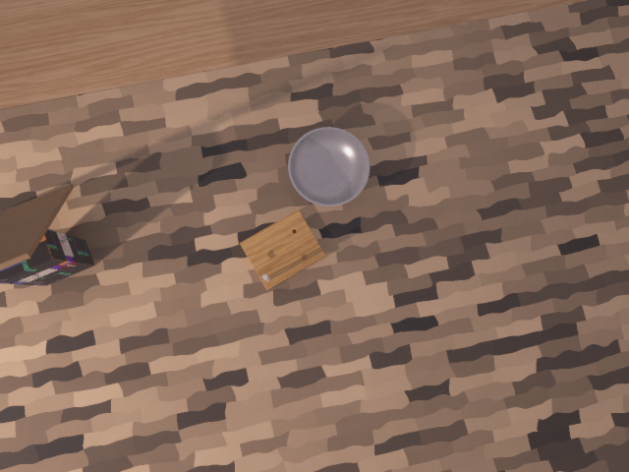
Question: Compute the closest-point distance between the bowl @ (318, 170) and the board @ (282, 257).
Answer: about 2 centimeters

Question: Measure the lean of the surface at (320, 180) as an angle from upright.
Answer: about 90 degrees

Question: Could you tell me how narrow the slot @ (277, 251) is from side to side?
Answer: about 1 centimeter

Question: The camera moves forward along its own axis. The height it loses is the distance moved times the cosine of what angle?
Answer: about 8 degrees

